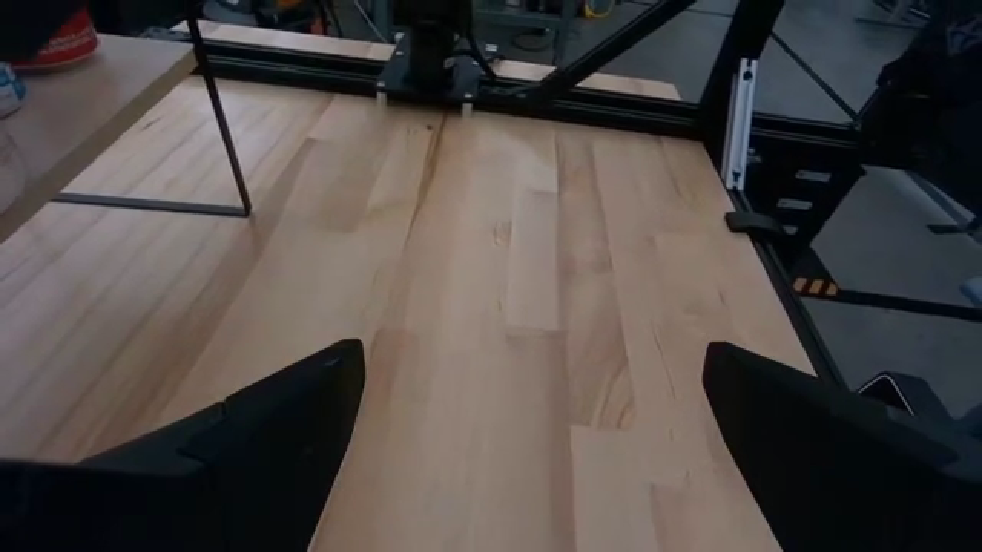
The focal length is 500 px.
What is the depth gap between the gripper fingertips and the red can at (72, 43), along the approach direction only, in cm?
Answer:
21.9
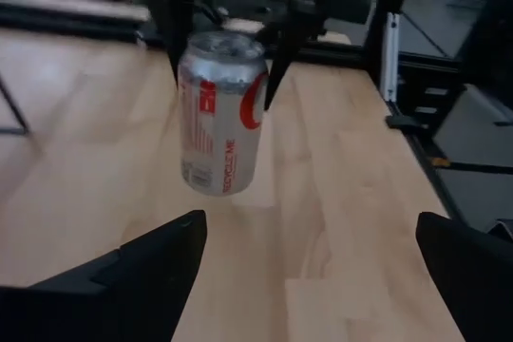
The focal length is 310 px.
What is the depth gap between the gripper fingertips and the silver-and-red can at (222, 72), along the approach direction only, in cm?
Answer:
11.5
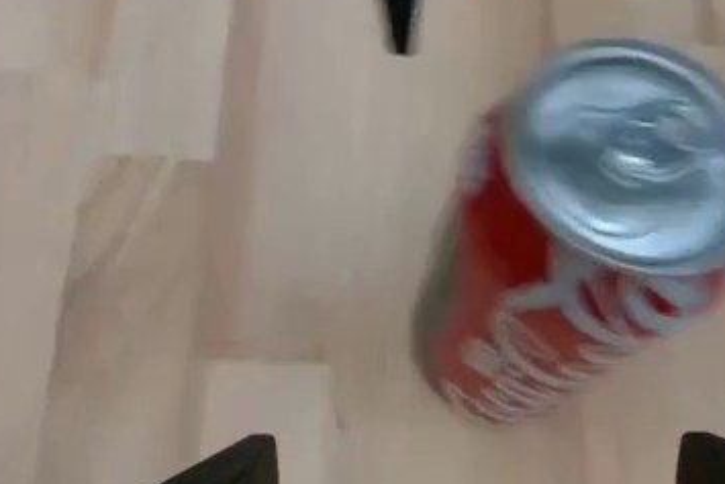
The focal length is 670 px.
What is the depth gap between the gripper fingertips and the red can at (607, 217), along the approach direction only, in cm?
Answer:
2.7
